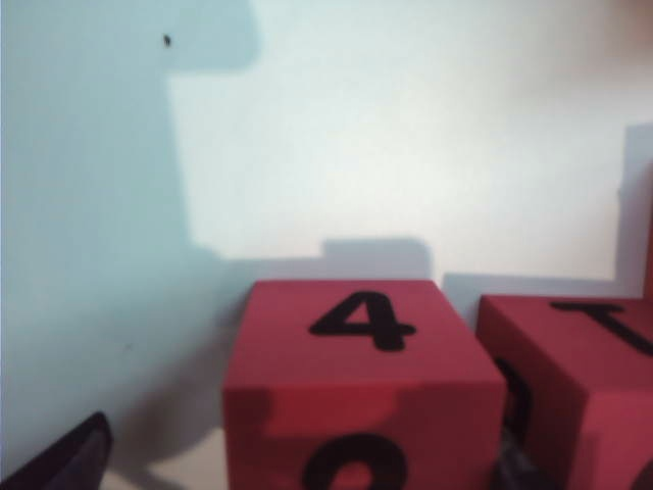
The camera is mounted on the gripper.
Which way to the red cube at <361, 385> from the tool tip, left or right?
Right.
